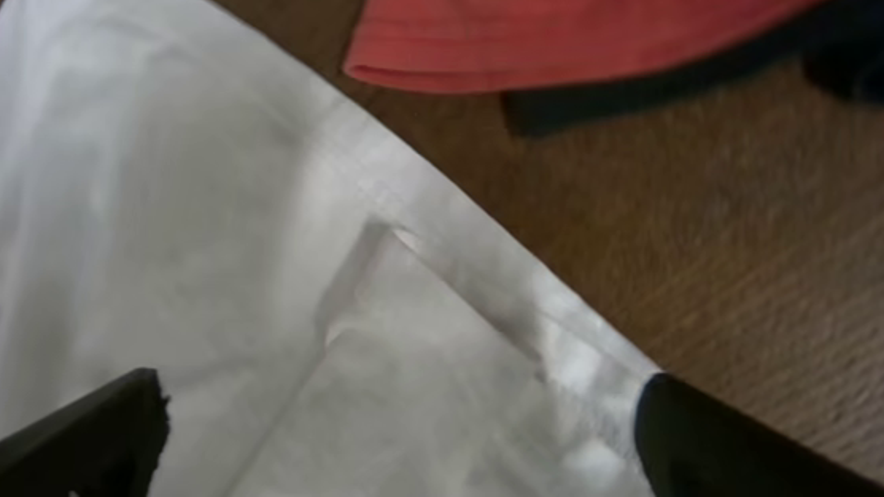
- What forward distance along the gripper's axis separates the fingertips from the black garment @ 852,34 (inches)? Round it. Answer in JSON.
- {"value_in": 2}
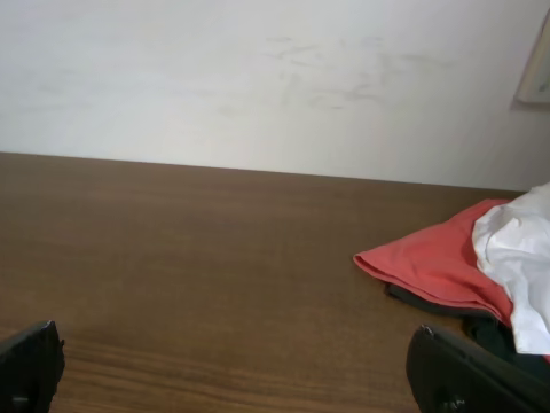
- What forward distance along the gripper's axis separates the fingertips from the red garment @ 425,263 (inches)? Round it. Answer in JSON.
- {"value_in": 10}
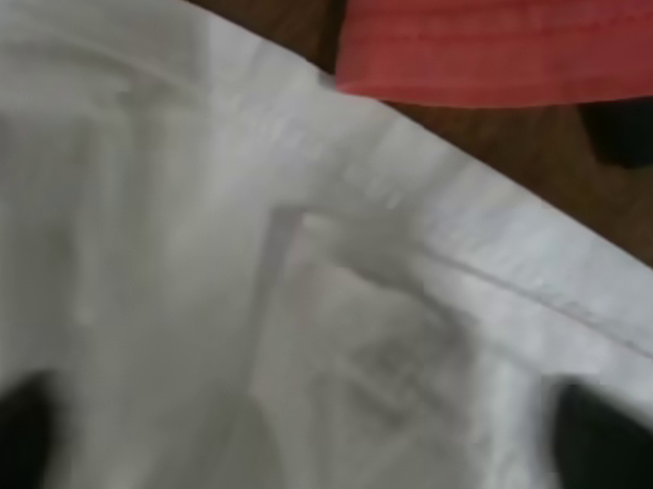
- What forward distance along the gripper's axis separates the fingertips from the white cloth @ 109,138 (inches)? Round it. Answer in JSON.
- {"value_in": 3}
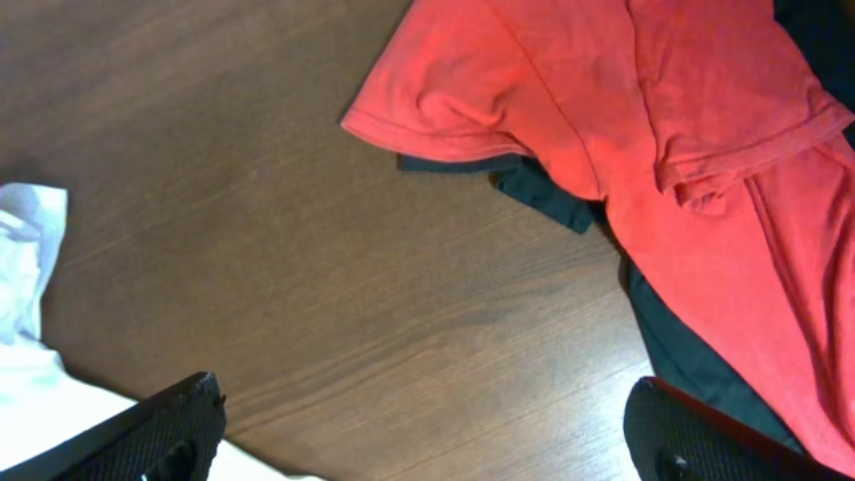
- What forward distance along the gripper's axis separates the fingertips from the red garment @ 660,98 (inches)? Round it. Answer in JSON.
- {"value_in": 11}
